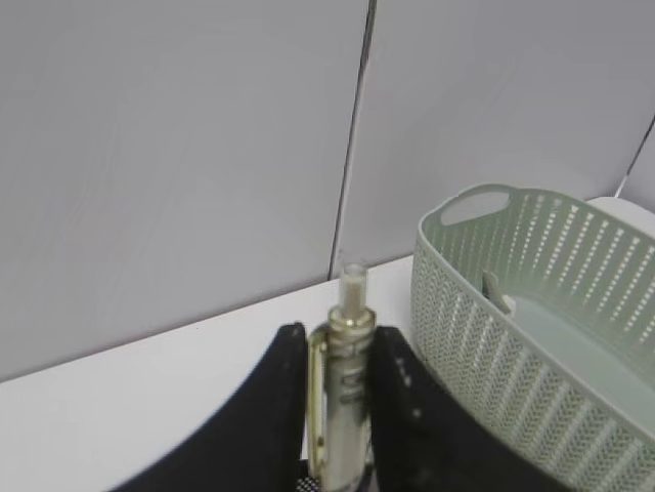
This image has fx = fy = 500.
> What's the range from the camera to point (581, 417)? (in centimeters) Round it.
22
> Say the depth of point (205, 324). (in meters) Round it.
0.34
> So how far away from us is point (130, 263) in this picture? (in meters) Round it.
0.29
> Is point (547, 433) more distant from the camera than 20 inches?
No.
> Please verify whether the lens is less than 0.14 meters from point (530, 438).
No.
